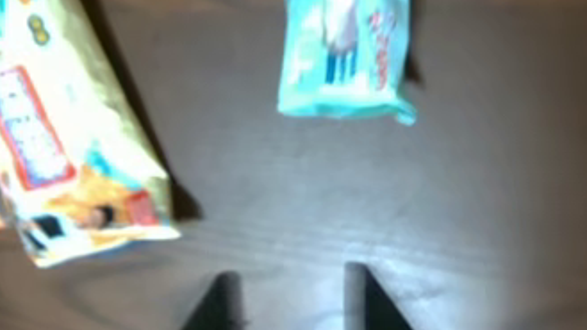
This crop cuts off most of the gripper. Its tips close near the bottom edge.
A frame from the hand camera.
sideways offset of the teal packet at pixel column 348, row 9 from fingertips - right 4 cm
